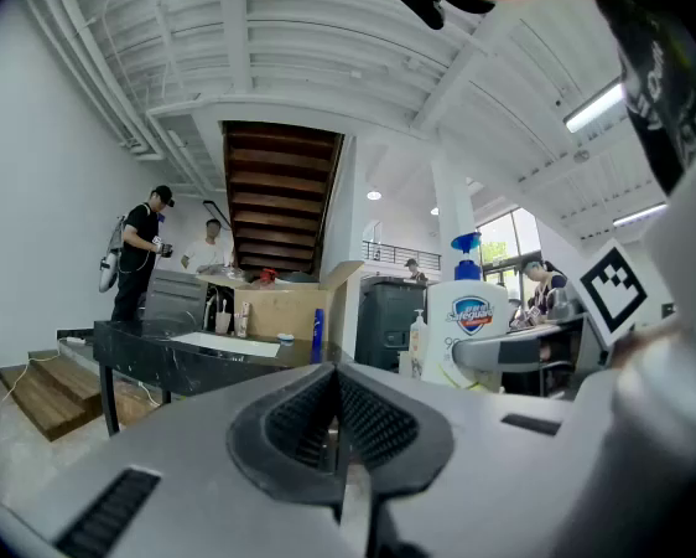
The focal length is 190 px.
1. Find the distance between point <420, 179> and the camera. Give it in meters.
Its depth is about 2.28 m.
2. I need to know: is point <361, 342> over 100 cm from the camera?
yes
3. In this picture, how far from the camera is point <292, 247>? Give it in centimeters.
Roughly 298 cm from the viewpoint.
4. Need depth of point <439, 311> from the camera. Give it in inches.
It's 7 in away.
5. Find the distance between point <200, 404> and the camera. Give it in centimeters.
The camera is 5 cm from point <200, 404>.
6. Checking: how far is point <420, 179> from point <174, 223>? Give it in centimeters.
Roughly 418 cm in a straight line.
